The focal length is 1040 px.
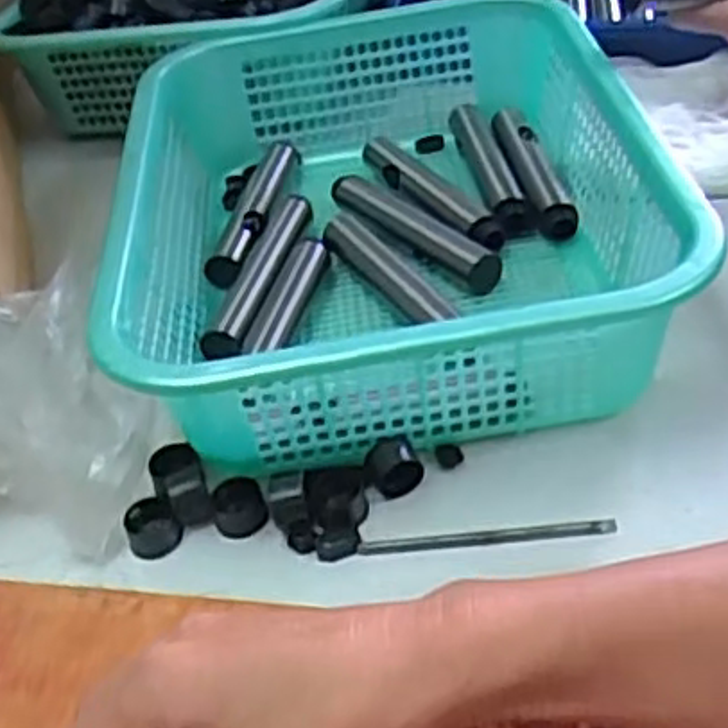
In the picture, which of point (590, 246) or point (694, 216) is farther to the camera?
point (590, 246)

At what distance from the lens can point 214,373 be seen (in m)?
0.453

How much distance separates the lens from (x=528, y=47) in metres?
0.696

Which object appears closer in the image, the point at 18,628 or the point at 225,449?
the point at 18,628

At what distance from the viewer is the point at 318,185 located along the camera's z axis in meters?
0.746

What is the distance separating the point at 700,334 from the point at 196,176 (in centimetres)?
35.8

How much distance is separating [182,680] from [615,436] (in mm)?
269

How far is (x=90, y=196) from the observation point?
818 mm

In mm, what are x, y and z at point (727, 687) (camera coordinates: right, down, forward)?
(120, 107, 352)

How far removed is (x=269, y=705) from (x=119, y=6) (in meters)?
0.599

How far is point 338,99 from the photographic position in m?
0.739

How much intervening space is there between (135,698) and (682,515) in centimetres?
26.4

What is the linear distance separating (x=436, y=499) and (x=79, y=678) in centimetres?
17.9

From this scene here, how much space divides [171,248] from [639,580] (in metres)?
0.358

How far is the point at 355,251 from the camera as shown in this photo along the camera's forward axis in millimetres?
642

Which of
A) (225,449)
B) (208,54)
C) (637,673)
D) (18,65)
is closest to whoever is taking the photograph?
(637,673)

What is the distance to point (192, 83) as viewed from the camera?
711mm

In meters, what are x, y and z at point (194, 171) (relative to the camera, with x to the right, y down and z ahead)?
(-0.119, -0.135, 0.723)

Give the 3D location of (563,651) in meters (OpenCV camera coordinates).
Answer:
(0.065, 0.093, 0.347)

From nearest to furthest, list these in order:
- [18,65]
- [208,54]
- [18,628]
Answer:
[18,628] → [208,54] → [18,65]

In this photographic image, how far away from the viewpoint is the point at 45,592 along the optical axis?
48.0 centimetres

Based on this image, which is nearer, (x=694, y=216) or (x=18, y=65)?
(x=694, y=216)

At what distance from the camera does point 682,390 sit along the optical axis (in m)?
0.544
